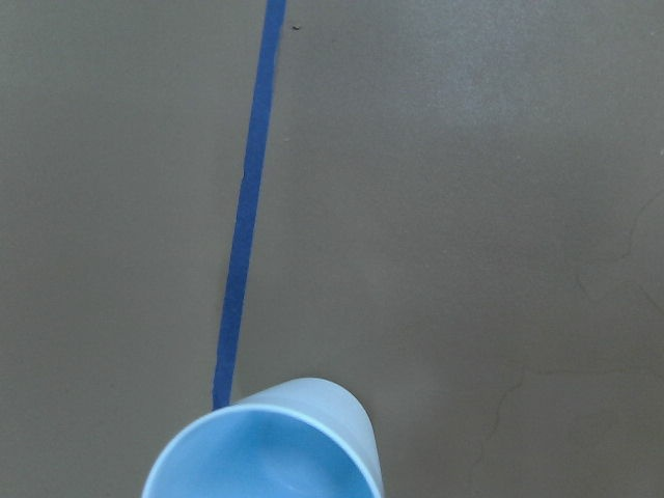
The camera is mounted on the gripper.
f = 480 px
Q: Please report the distance between the lens and the spot at (212, 139). (in inches)
A: 9.4 in.
Q: Please report the distance between the lens and the spot at (245, 446). (in inches)
A: 8.4 in.
Q: Please report the distance between the lens and the spot at (466, 27). (in inches)
A: 8.8 in.
Q: Please report the distance between the lens and the spot at (336, 214). (in inches)
A: 9.0 in.
Q: Please report the distance between the lens and the spot at (66, 357). (in inches)
A: 9.7 in.
Q: Please report the distance between the lens and the spot at (469, 203). (in inches)
A: 8.6 in.
Q: Not the pixel distance, the real one: how far is the spot at (301, 191) from the spot at (466, 27), in inches?
A: 4.3 in.
Q: What's the as-the-crow-flies distance from the spot at (212, 139) to the spot at (245, 446), in inches?
A: 5.8 in.
